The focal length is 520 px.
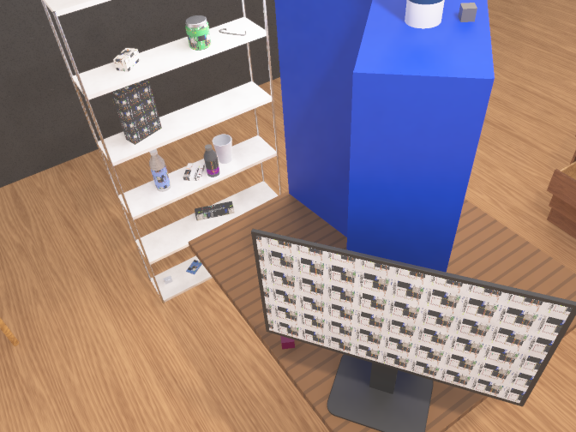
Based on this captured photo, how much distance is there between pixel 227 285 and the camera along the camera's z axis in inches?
58.13

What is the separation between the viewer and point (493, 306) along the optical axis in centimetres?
87.8

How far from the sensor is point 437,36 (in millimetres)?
855

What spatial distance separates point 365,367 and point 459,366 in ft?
0.945

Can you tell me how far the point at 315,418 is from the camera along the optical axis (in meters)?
2.068

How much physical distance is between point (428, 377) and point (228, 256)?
27.17 inches

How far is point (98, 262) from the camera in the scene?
2.718 m

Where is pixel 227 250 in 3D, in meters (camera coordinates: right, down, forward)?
(-0.184, 0.106, 1.570)

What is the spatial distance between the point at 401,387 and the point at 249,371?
1.126 meters

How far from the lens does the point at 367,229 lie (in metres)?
1.019

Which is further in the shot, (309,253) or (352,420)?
(352,420)

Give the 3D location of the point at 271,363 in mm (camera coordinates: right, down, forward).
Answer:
(-73, 642, 2248)

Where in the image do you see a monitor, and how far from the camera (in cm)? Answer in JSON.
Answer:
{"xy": [405, 328], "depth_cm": 100.4}

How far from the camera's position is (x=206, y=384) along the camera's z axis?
2193 mm

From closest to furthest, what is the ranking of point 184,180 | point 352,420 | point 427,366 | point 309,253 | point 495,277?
point 309,253 → point 427,366 → point 352,420 → point 495,277 → point 184,180

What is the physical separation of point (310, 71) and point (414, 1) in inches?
18.90

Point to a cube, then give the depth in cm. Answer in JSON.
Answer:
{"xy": [467, 12], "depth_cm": 87.2}

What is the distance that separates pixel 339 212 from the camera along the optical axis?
1.538 metres

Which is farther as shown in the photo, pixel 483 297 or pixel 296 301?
pixel 296 301
